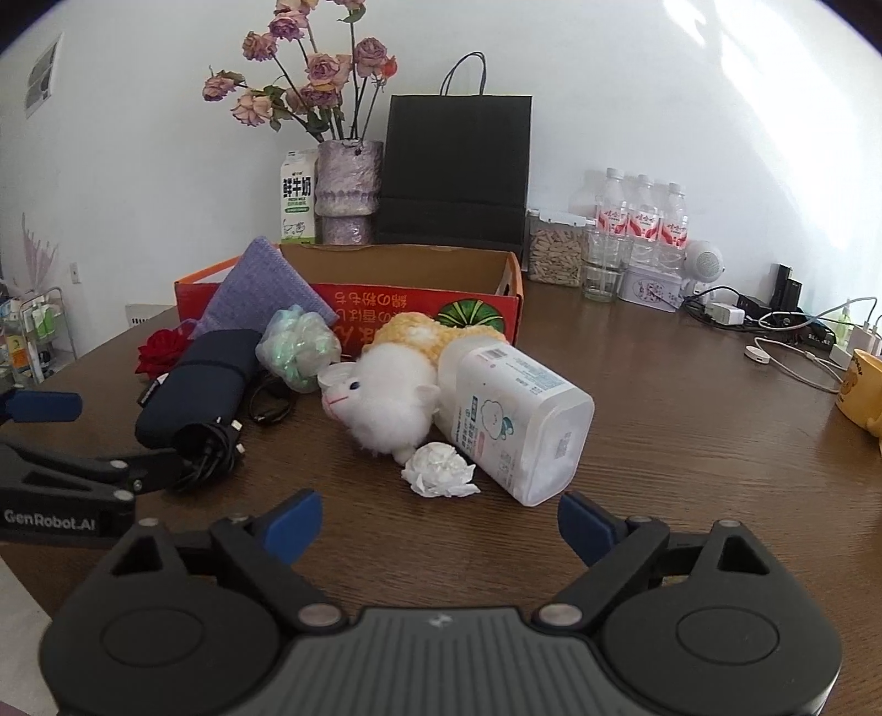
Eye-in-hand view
For a 2 cm opening, is the crumpled tissue seen at (439, 471) narrow enough? Yes or no?
No.

I want to know how far the crumpled tissue seen at (439, 471) is from the worktop seen at (689, 419). Answer in centimetres.
23.0 cm or so.

What's the distance to the crumpled tissue seen at (439, 471) from the camera position in centimetres?
Maybe 20.8 cm.

